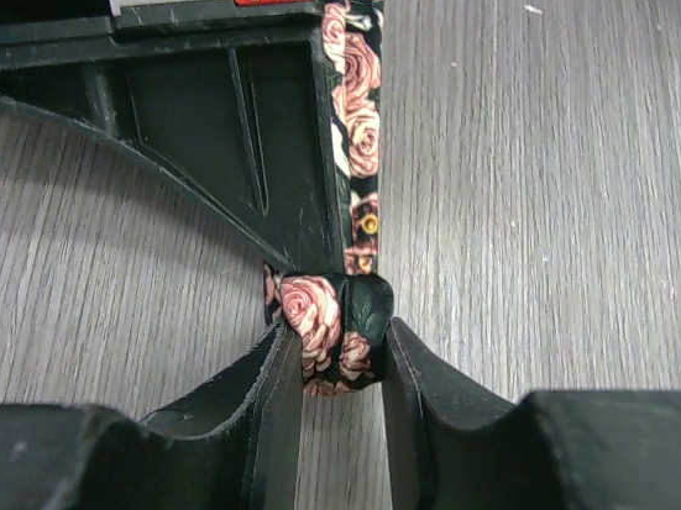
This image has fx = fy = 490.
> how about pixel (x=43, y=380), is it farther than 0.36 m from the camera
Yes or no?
No.
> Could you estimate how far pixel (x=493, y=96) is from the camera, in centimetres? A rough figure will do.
About 21 cm.
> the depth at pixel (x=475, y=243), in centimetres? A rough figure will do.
About 19 cm.
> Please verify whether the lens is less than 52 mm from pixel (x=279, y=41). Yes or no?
No.
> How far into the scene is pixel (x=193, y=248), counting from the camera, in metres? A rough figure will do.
About 0.17 m.
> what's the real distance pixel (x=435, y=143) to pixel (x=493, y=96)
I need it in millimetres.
About 37 mm.
